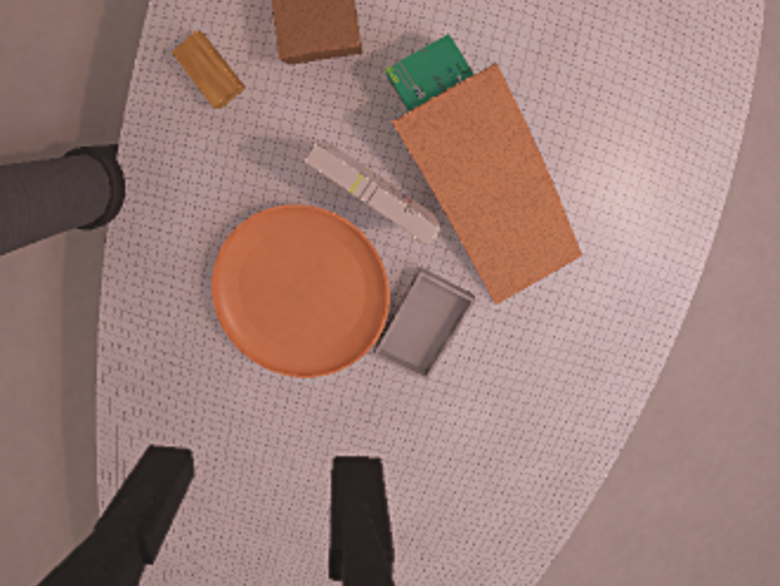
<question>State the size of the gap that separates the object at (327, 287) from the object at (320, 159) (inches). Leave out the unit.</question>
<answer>1.2</answer>
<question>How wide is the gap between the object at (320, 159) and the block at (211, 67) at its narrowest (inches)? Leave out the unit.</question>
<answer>3.8</answer>
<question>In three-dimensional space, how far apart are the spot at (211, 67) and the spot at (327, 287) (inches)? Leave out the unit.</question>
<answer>9.4</answer>
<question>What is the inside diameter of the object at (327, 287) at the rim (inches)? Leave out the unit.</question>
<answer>6.7</answer>
